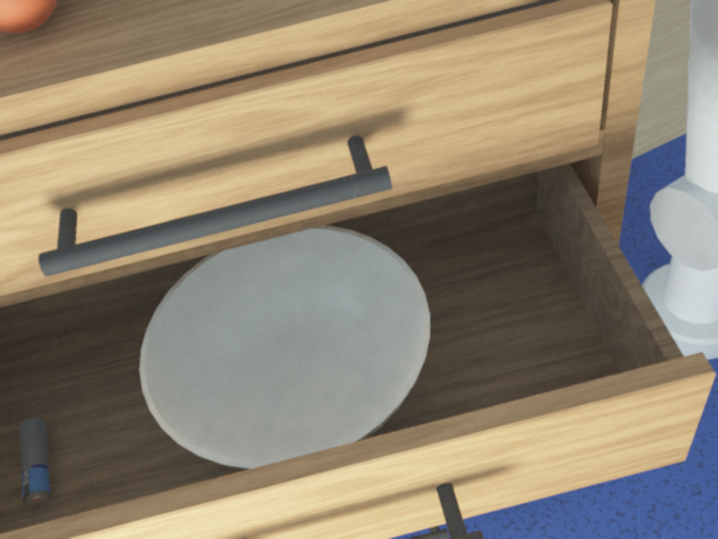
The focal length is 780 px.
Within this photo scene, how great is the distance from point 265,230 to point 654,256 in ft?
2.045

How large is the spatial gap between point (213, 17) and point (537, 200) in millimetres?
255

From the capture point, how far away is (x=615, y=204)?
1.515 feet

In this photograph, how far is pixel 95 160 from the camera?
352 mm

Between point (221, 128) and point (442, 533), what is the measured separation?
1.459 ft

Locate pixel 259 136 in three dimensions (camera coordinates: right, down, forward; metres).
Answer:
(-0.046, -0.061, 0.361)

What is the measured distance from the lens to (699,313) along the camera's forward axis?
0.783 m

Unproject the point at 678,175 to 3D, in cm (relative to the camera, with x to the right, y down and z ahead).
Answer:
(40.3, -11.8, 98.1)

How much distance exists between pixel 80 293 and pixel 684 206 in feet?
1.666

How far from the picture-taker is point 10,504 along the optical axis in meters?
0.439

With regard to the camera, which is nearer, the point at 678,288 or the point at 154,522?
the point at 154,522

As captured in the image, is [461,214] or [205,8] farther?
[461,214]

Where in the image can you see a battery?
(35,462)

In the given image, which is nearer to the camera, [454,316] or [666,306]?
[454,316]

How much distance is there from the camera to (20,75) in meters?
0.343

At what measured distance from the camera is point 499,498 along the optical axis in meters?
0.386

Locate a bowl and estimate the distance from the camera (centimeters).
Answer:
(284,347), 47.7 centimeters

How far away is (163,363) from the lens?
43.9 centimetres

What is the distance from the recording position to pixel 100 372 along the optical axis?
491 mm
